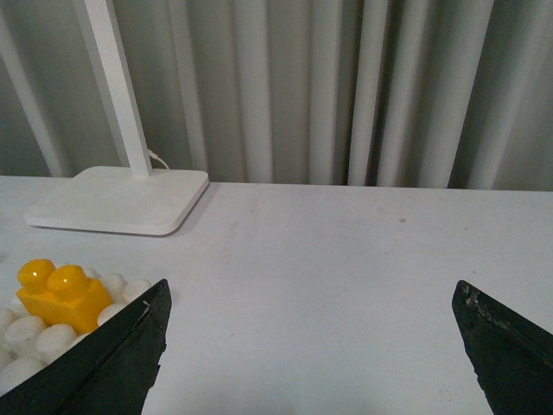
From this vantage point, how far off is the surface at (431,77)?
About 47.3 cm from the camera.

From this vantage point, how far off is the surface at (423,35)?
About 43.2 cm from the camera.

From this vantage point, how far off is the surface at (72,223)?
About 42.3 cm from the camera.

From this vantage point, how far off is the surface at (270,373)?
About 26.1 cm from the camera.

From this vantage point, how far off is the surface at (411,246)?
About 39.6 cm from the camera.

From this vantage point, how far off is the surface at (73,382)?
About 6.2 cm from the camera.

